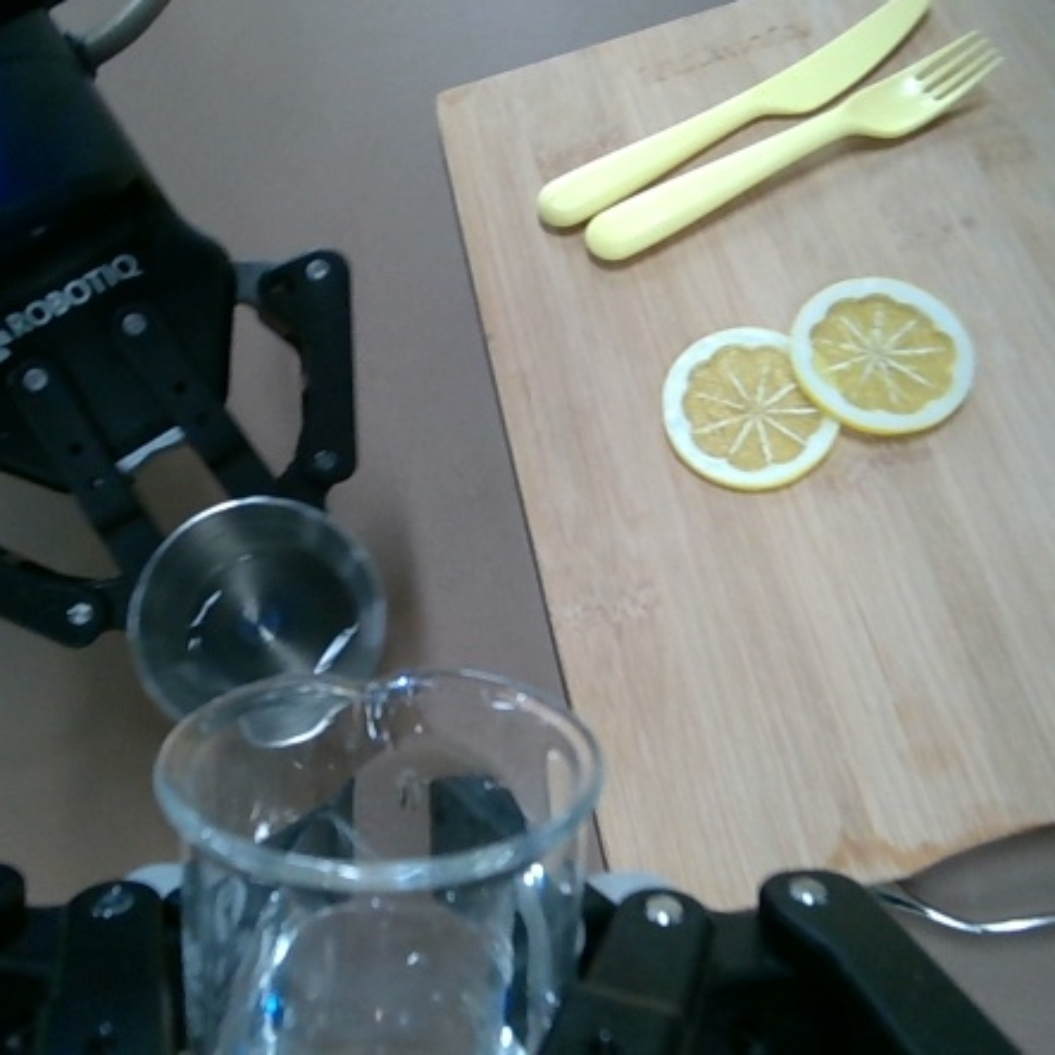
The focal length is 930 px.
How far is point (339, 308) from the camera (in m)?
0.221
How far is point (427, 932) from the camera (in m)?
0.106
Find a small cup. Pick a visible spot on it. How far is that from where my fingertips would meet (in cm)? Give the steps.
Where the fingertips would meet: pixel (412, 823), depth ≈ 16.4 cm
Small cup: pixel (384, 834), depth ≈ 13.9 cm
Ahead = object depth − fingertip depth = 13.9 − 16.4 = -2.5 cm
Right of the fingertips ≈ -0.3 cm
Down from the fingertips ≈ -0.7 cm
Total distance = √(ahead² + right² + down²) = √((-2.5)² + (-0.3)² + (-0.7)²) = 2.6 cm
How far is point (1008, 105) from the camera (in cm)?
33.1
